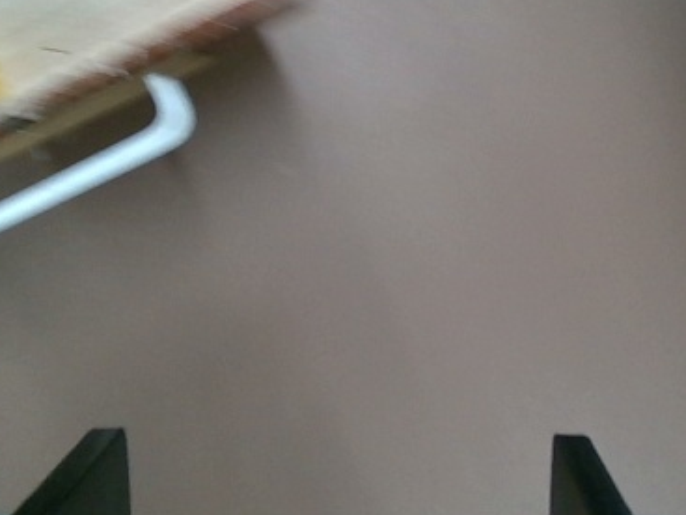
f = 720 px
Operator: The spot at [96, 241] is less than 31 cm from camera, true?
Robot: No.
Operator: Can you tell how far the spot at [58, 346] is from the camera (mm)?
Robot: 522 mm.
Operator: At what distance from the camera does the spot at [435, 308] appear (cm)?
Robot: 53.6 cm.
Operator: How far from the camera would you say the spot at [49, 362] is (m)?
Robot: 0.523 m.
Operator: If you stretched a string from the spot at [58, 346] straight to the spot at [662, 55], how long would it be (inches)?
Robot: 19.3 in.
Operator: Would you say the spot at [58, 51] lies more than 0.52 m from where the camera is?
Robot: No.
